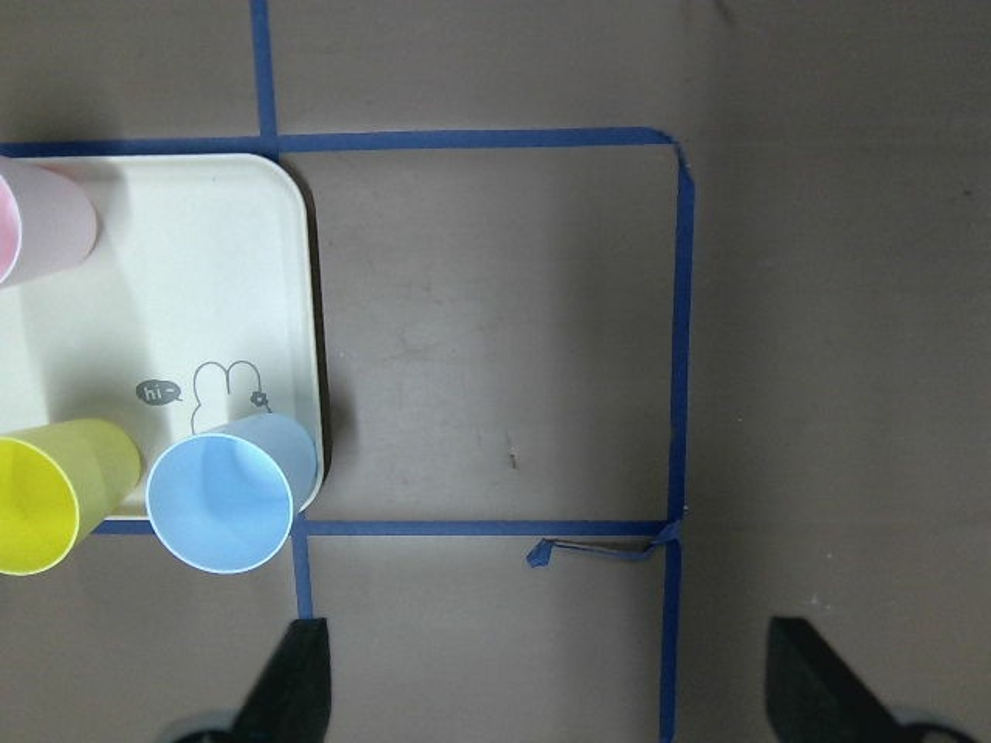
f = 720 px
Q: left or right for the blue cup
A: left
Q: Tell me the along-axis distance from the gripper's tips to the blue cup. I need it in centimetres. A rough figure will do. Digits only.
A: 27
